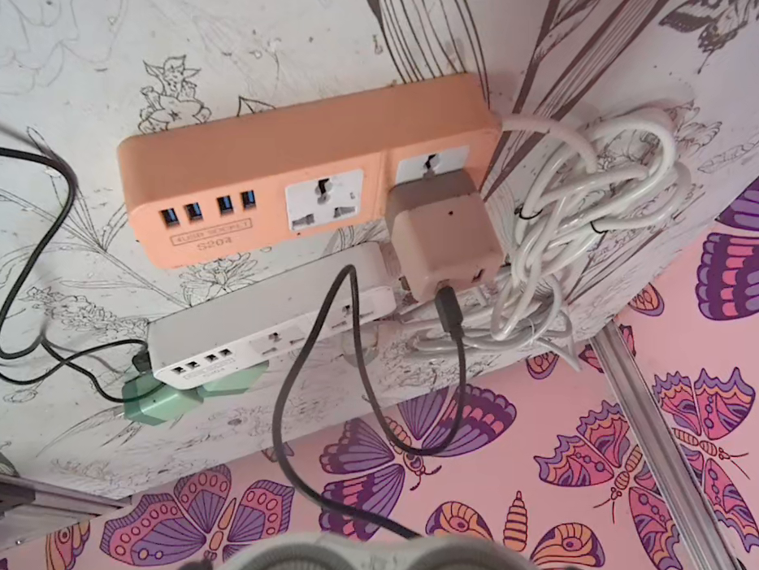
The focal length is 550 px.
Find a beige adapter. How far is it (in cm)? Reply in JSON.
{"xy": [438, 242], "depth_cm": 23.7}
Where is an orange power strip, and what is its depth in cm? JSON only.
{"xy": [304, 181], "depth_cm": 22.6}
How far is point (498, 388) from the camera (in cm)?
82.1
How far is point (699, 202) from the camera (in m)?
0.484
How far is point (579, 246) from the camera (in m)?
0.425
